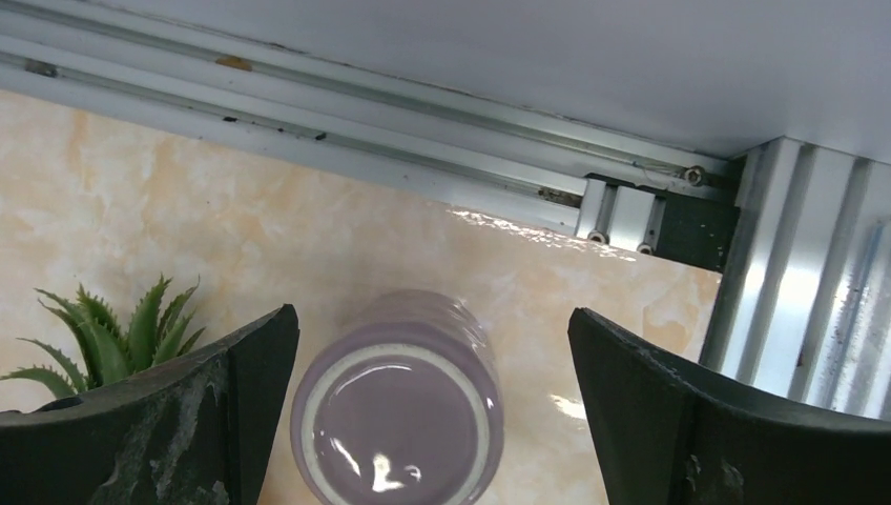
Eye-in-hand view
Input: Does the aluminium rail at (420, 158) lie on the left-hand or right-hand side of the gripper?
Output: left
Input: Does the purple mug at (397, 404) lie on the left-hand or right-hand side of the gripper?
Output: left
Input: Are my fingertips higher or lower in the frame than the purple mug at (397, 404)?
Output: Higher
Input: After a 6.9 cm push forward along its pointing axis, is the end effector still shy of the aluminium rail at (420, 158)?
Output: Yes
